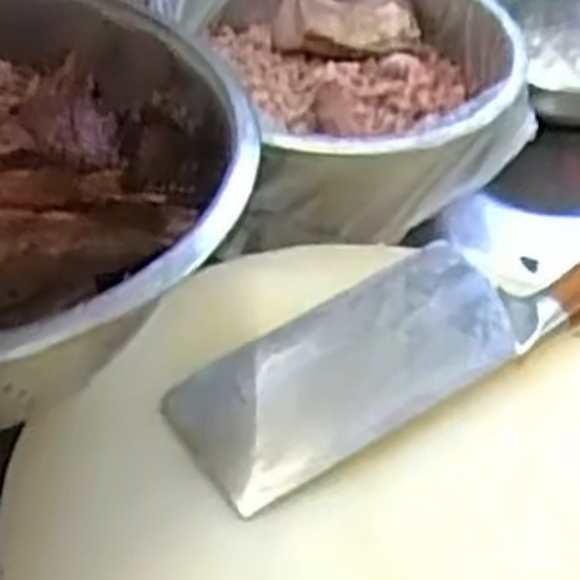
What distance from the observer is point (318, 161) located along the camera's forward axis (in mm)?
684

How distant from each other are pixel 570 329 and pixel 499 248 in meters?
0.25

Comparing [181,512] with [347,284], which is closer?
[181,512]

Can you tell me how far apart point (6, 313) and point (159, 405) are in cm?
10.5

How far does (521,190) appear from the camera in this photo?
2.876 feet

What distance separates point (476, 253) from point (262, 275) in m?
0.29

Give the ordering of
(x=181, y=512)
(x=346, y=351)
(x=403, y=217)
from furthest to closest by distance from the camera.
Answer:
(x=403, y=217) → (x=346, y=351) → (x=181, y=512)

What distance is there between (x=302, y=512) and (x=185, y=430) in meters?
0.07

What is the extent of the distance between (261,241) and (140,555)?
0.860 ft

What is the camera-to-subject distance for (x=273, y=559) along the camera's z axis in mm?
551

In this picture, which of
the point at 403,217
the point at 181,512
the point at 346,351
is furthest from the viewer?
the point at 403,217

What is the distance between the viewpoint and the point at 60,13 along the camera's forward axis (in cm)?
63.7

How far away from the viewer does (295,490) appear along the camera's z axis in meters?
0.57

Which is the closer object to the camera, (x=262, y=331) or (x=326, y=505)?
(x=326, y=505)

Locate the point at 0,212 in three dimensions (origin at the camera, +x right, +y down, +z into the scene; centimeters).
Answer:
(-13.0, -3.5, 52.1)

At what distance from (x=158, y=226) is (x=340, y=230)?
0.652 feet

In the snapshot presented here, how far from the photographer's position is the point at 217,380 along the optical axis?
605 mm

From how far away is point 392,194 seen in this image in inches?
27.93

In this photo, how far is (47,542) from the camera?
51.9 centimetres

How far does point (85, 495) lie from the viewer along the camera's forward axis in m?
0.54

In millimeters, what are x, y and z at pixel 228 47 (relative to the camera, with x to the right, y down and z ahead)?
(-43, -172, 821)

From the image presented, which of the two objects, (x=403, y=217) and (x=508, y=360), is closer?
(x=508, y=360)

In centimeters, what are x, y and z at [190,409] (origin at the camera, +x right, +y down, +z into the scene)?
(-5.0, 5.9, 59.4)
